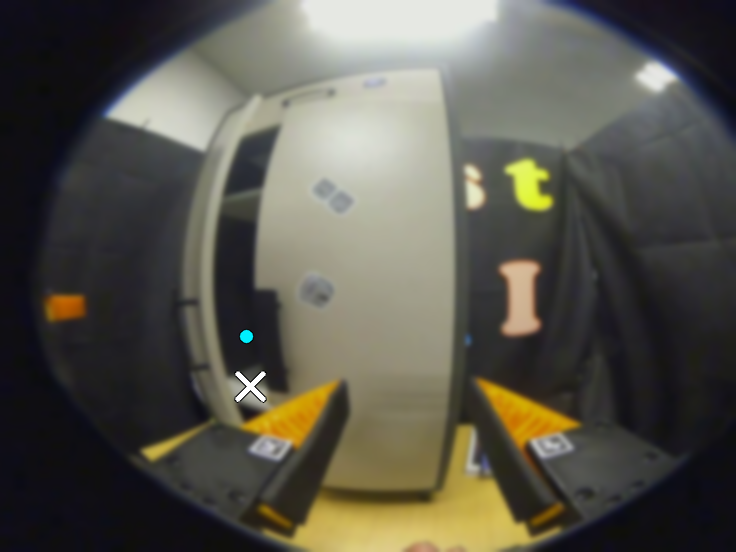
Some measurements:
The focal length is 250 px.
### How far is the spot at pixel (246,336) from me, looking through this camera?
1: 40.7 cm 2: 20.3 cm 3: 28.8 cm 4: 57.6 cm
4: 57.6 cm

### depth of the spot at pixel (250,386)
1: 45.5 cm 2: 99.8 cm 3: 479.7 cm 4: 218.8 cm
1: 45.5 cm

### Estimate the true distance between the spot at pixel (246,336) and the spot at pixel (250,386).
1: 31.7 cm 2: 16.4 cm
2: 16.4 cm

